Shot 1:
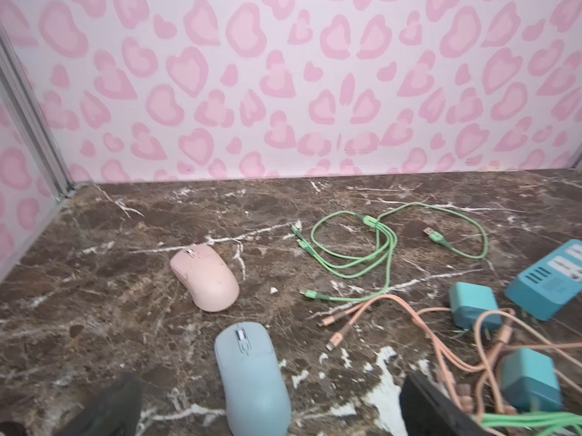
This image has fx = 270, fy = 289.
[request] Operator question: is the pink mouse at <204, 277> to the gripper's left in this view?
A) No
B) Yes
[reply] B
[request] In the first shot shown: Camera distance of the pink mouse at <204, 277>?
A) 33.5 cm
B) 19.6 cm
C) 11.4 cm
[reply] A
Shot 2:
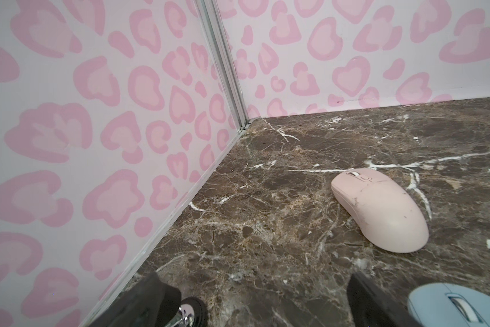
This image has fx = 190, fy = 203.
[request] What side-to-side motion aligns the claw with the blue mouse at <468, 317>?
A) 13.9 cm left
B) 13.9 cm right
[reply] B
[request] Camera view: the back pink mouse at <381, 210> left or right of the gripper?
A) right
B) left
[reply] A
